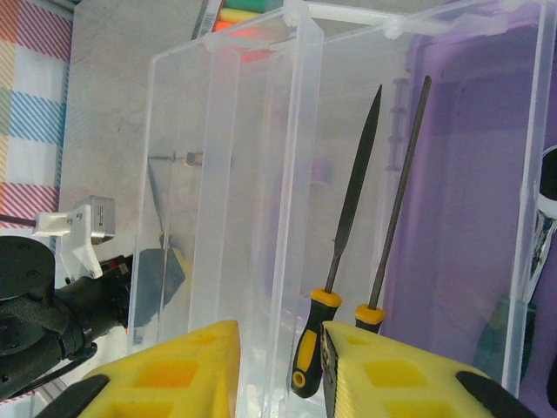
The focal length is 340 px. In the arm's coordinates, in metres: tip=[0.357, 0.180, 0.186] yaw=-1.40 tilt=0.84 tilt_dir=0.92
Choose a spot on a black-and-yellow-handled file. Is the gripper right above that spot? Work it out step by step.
Black-and-yellow-handled file: at (325, 300)
Where the gripper would land: (435, 285)
Gap right in the picture ≈ -0.036 m
Gap up in the picture ≈ -0.003 m
Picture right, in the arm's axes = (cos(yaw), sin(yaw)) = (cos(-1.40), sin(-1.40)) = (0.170, -0.985)
Picture up, in the arm's axes = (-sin(yaw), cos(yaw)) = (0.985, 0.170)
Move = gap right × picture right + gap up × picture up = -0.036 × (0.170, -0.985) + (-0.003) × (0.985, 0.170) = (-0.009, 0.035) m
Goal = tip + move = (0.357, 0.180) + (-0.009, 0.035) = (0.348, 0.215) m
Distance to move = √((-0.009)² + 0.035²) = 0.036 m
Lined up (within 0.02 m)? 0.036 ≥ 0.02, so no
